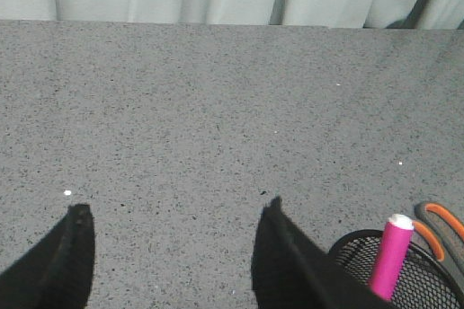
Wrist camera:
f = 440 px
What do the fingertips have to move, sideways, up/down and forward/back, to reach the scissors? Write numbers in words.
Right ten inches, then down seven inches, then forward nine inches.
